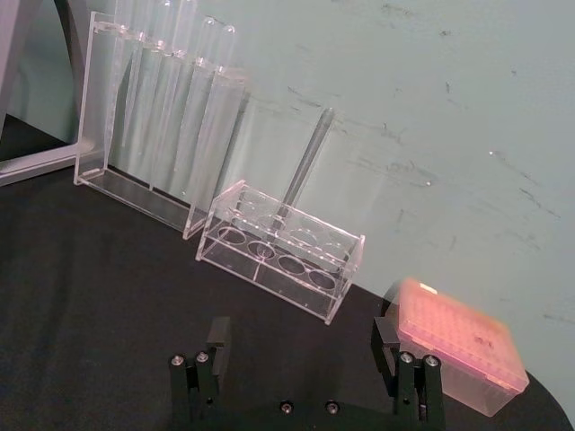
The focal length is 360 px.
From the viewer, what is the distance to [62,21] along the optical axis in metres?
0.365

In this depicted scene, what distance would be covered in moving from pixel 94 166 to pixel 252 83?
0.709 ft

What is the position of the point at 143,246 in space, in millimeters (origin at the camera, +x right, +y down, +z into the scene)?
(-144, 31, 359)

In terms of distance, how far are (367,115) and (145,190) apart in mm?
281

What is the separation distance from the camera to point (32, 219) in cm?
33.5

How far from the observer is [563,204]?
0.340m

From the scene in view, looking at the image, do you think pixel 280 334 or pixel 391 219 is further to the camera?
pixel 391 219

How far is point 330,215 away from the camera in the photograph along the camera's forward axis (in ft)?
1.366

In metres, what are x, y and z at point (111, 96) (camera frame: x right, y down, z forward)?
(-0.189, -0.130, 0.382)

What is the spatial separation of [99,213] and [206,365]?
12.02 inches

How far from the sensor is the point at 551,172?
33.4 centimetres

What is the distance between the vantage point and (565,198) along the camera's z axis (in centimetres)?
33.8

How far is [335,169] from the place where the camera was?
0.395 m

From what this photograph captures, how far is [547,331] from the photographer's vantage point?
0.390 metres

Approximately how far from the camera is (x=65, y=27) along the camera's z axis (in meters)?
0.369

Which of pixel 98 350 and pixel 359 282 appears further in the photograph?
pixel 359 282

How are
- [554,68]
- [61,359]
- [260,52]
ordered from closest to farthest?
[61,359], [554,68], [260,52]

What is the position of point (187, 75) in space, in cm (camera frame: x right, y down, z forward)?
(-11.2, -15.9, 40.1)

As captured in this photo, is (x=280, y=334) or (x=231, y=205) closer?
(x=280, y=334)

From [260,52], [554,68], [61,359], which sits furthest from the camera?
[260,52]

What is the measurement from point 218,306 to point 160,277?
0.202 feet

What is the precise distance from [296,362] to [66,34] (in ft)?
1.336

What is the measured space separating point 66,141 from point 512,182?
0.558 meters
